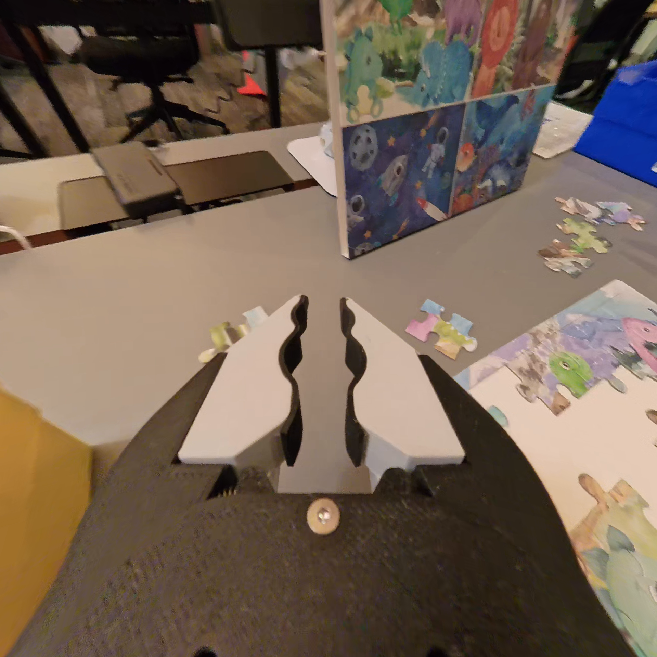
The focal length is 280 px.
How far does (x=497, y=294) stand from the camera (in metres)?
0.269

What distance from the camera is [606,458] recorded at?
0.187 meters

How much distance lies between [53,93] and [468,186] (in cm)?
183.2

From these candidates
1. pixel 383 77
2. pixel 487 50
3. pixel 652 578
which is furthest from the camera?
pixel 487 50

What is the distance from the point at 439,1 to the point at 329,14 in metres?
0.097

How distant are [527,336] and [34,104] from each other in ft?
10.859

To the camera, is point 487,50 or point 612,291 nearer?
point 487,50

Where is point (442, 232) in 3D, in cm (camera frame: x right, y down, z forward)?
(13.3, -11.1, 31.9)

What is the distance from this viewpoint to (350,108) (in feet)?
0.673

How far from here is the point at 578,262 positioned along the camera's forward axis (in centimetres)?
30.5

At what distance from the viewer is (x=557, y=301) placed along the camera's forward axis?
26.9 centimetres

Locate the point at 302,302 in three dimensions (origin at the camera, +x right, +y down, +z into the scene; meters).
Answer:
(-0.012, -0.012, 0.129)

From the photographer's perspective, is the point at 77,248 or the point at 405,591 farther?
the point at 77,248

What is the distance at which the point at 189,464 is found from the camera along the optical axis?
63mm

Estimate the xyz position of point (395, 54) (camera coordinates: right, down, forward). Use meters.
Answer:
(0.050, -0.204, 0.205)

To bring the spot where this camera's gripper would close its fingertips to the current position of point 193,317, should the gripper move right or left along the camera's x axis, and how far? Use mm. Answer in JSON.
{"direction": "left", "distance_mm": 112}

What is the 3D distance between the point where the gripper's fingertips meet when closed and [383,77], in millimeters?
189

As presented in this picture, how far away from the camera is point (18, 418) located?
0.381ft

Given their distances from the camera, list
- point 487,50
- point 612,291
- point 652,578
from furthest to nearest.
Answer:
point 612,291, point 487,50, point 652,578

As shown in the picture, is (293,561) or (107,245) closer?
(293,561)

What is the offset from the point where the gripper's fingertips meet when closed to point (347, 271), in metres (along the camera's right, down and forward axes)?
(0.019, -0.042, 0.120)

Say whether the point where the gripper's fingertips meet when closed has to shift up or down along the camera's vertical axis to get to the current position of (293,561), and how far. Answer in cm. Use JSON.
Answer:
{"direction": "down", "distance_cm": 5.2}

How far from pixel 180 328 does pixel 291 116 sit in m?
2.597

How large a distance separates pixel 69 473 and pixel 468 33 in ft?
1.353

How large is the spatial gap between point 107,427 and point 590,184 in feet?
2.105

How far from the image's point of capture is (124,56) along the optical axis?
1321 millimetres

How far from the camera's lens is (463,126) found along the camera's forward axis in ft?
0.904
